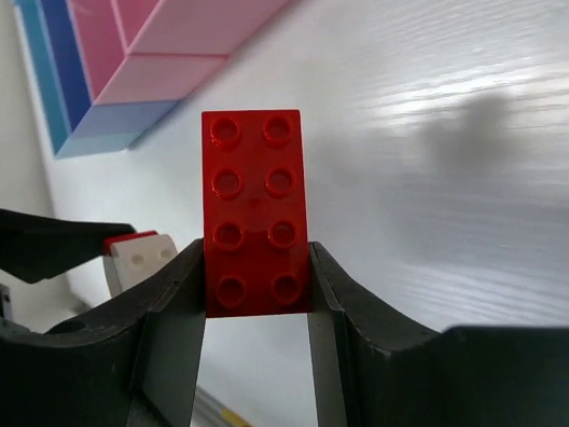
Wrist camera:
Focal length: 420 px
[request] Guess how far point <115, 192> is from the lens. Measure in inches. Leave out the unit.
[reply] 19.7
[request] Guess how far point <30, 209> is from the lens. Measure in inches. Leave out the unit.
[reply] 30.0
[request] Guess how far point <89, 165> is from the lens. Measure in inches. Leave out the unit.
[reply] 21.8
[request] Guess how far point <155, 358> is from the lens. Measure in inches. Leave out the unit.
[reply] 3.1
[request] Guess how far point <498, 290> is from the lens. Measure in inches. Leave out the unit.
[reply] 7.0
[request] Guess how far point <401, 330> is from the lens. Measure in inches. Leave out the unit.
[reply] 2.9
